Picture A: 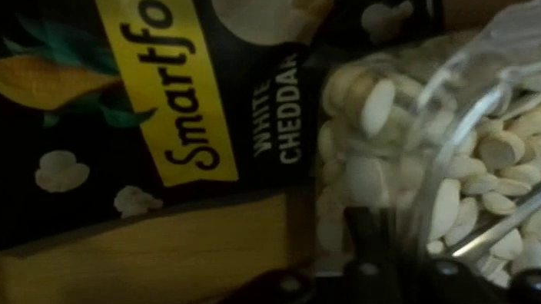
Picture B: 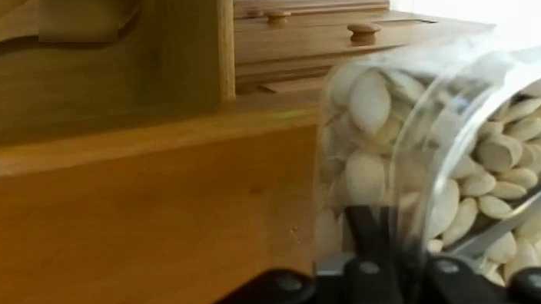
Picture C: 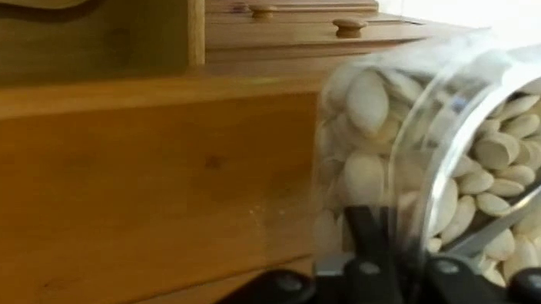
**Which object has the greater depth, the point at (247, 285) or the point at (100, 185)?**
point at (100, 185)

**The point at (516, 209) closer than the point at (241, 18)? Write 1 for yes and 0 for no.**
1

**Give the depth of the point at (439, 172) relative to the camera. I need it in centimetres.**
13.5

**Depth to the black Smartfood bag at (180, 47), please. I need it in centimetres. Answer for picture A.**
16.6

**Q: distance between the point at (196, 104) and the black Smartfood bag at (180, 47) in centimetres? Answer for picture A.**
1.9

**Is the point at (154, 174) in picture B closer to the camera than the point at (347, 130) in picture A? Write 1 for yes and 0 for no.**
0

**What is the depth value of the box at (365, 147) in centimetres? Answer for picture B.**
16.2

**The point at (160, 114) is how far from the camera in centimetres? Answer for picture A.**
17.4

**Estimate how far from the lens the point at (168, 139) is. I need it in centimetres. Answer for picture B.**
20.4

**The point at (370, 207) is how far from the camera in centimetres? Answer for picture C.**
16.2

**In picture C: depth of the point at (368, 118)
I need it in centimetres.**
16.1

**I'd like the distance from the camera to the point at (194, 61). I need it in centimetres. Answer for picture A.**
16.9

